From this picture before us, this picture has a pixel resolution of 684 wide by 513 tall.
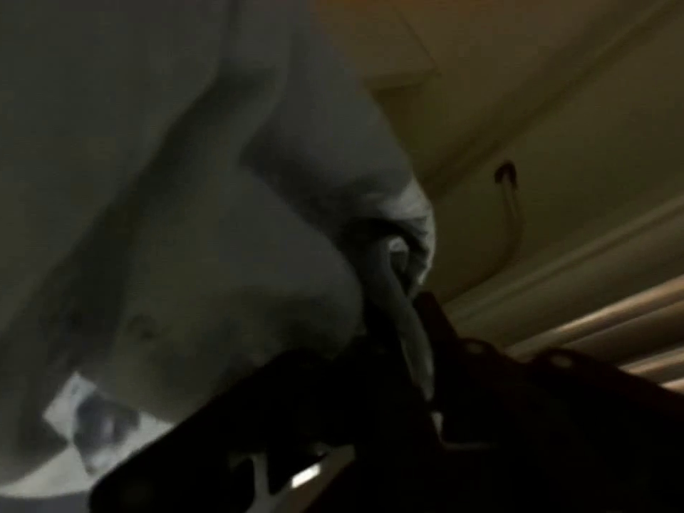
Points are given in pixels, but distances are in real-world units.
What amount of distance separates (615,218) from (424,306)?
0.641 ft

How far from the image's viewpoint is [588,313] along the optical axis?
11.13 inches

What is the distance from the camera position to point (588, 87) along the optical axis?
407mm

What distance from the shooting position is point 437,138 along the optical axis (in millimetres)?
498

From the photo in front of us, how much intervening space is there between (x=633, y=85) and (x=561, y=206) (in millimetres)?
100

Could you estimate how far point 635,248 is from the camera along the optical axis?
277mm

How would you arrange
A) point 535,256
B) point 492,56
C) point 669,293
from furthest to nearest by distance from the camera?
point 492,56 → point 535,256 → point 669,293

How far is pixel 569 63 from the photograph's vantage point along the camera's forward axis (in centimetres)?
40.8

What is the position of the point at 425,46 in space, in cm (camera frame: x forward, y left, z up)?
(47.2, -7.3, 18.6)

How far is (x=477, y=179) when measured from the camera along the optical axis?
49.4 centimetres

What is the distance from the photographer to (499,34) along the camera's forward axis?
0.43m

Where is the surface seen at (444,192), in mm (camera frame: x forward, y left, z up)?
(519, -99, 63)

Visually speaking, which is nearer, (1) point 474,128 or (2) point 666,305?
(2) point 666,305

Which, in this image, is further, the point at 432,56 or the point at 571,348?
the point at 432,56

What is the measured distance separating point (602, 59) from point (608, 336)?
0.22 m

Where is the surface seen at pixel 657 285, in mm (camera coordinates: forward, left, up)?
(267, -152, -14)

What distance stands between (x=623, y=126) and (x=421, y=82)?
0.17 m

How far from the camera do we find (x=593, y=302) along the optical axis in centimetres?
28.4

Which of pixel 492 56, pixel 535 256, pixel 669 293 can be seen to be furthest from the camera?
pixel 492 56

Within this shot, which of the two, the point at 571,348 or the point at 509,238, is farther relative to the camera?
the point at 509,238

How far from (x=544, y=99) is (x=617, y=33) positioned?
6.4 cm

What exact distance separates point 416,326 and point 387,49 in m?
0.36

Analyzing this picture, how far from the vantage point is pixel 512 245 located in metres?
0.47
